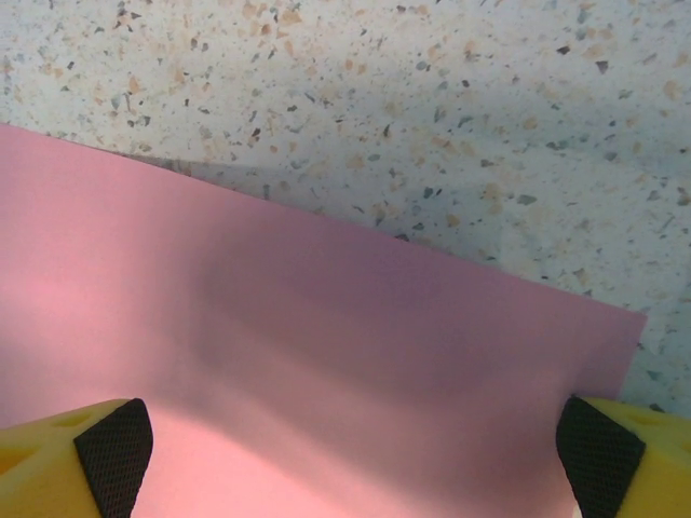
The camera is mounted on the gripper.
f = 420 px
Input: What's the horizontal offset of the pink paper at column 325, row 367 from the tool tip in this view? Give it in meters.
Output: 0.007 m to the left
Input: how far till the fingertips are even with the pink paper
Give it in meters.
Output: 0.013 m
